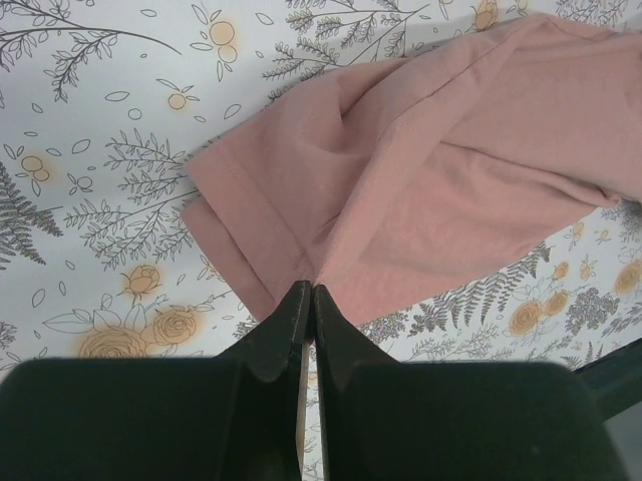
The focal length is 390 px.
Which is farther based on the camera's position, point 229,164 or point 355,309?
point 355,309

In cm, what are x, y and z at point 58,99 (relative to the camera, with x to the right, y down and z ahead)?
(-12.4, -7.0, 18.9)

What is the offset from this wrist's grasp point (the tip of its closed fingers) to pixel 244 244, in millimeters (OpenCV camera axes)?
(-35, -18, 61)

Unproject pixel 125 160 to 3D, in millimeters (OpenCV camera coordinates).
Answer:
(-100, -45, 210)

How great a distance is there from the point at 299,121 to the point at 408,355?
0.236 m

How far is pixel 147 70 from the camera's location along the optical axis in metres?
0.197

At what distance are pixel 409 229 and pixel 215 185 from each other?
0.129 meters

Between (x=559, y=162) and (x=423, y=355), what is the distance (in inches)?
7.52

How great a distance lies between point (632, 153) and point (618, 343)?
0.917 ft

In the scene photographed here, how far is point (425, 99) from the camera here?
21.4 centimetres

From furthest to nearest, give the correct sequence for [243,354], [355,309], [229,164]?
[355,309], [229,164], [243,354]

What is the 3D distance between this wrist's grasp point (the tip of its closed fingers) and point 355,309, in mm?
126

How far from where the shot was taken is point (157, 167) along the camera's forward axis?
8.52 inches

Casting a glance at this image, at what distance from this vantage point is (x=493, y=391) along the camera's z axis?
0.032 meters

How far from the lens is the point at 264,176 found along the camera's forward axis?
20.5 centimetres

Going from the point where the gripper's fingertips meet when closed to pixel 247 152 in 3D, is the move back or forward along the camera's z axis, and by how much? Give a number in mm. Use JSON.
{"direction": "forward", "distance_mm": 53}

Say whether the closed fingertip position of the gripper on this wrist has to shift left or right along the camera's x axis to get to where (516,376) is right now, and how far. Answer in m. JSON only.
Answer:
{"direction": "right", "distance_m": 0.018}

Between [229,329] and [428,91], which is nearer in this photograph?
[428,91]

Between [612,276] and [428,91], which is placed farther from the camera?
[612,276]

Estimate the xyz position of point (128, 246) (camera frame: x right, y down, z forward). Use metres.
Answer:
(-0.107, 0.001, 0.227)

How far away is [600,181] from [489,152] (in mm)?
116

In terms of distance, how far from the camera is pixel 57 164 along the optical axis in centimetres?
19.9

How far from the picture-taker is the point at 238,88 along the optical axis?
0.216 metres

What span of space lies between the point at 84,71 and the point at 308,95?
109 millimetres

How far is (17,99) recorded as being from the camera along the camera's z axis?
18.3 cm

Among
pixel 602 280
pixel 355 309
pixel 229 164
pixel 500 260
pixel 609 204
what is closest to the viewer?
pixel 229 164

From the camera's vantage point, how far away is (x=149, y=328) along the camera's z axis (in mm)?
251
